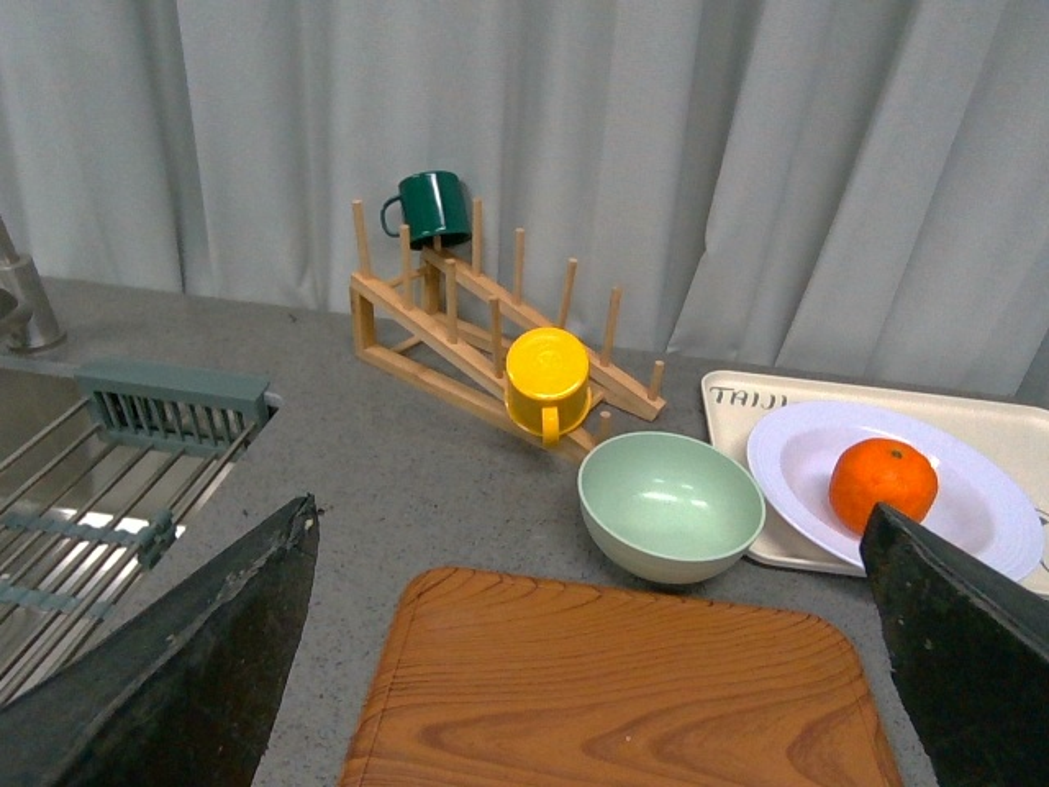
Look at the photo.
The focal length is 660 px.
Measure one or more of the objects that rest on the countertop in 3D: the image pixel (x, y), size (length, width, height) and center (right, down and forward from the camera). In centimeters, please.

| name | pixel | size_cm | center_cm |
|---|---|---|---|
| light green bowl | [664, 507] | [13.4, 13.4, 5.5] | [10.7, 9.5, 49.7] |

